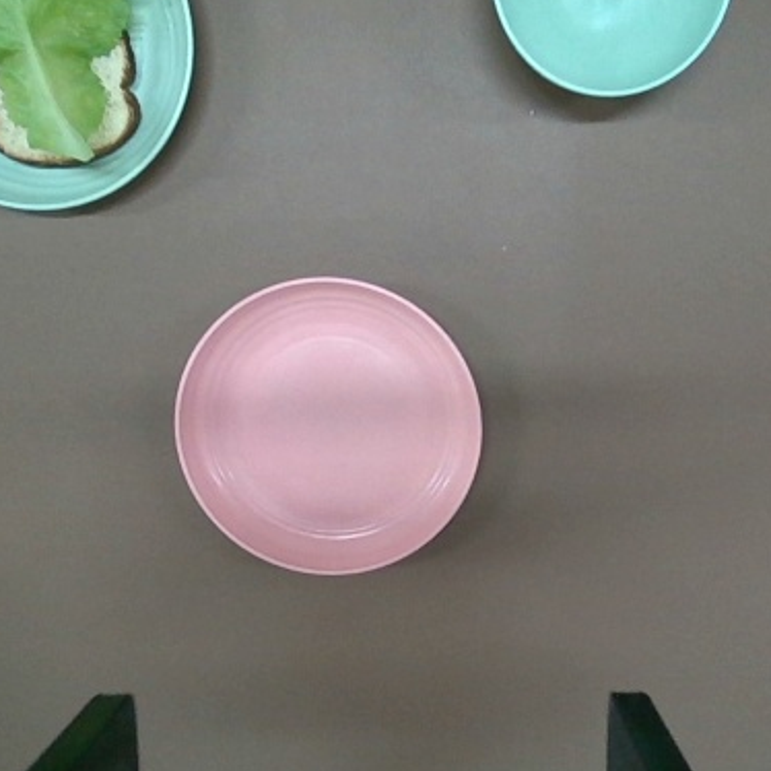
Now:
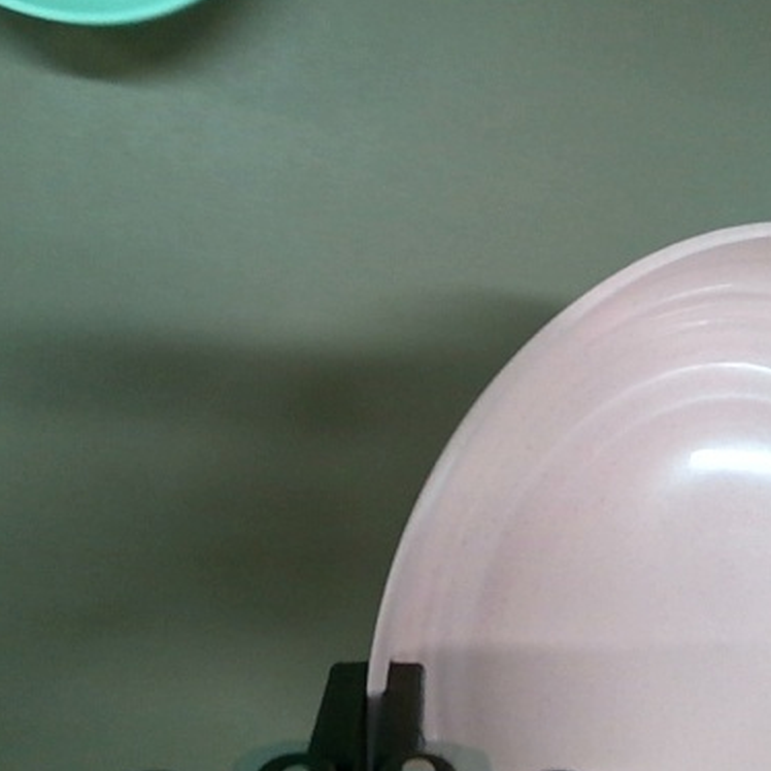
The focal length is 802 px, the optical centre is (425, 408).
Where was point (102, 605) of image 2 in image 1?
[613, 435]
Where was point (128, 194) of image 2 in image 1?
[618, 182]
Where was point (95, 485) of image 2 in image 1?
[607, 360]
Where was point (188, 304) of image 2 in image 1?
[655, 242]
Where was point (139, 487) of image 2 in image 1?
[631, 359]
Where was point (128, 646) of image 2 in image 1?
[629, 461]
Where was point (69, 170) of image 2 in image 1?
[584, 173]
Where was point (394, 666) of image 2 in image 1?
on the gripper
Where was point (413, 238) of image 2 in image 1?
out of view
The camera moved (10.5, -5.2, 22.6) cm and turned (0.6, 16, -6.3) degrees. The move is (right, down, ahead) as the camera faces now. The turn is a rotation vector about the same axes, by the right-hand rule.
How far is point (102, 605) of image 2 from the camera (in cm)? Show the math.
Match in image 1: (613, 435)
Lens distortion: small
Corrected for the turn = (613, 435) rotated by (-0.6, -16, 6.3) degrees = (382, 450)
Parallax in x = 382 - 102 = 280 px
Pixels from centre = 382 - 425 = -43 px
Depth = (focal length * move right - pixels from centre * move ahead) / parallax = (802 * 10.5 - (-43) * 22.6) / 280 = (8421 - (-971.8)) / 280 = 9392.8 / 280 = 33.5 cm
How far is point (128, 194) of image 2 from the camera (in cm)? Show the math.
Match in image 1: (618, 182)
Lens distortion: small
Corrected for the turn = (618, 182) rotated by (-0.6, -16, 6.3) degrees = (413, 208)
Parallax in x = 413 - 128 = 285 px
Pixels from centre = 413 - 425 = -12 px
Depth = (focal length * move right - pixels from centre * move ahead) / parallax = (802 * 10.5 - (-12) * 22.6) / 285 = (8421 - (-271.2)) / 285 = 8692.2 / 285 = 30.5 cm
